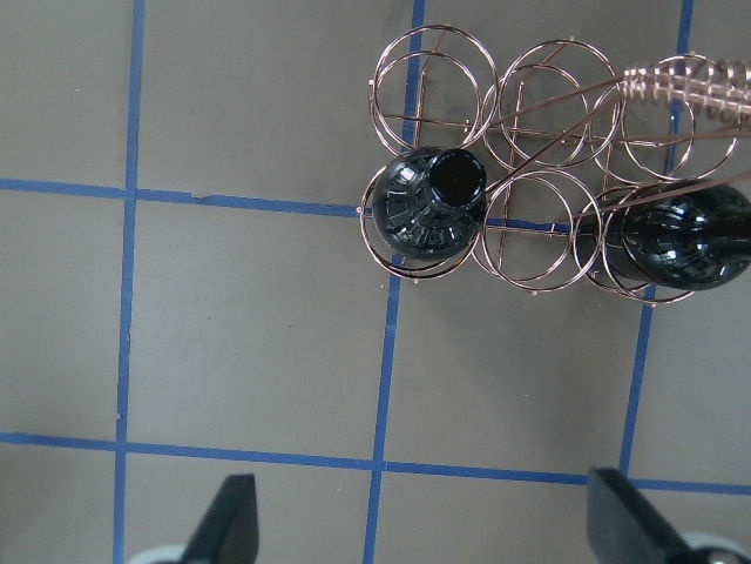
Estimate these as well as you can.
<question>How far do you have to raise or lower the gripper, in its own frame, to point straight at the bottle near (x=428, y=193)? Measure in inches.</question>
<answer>3.6 inches up</answer>
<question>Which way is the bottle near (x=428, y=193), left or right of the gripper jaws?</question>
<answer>right</answer>
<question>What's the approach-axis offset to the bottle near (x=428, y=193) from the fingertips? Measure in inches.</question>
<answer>3.8 inches</answer>
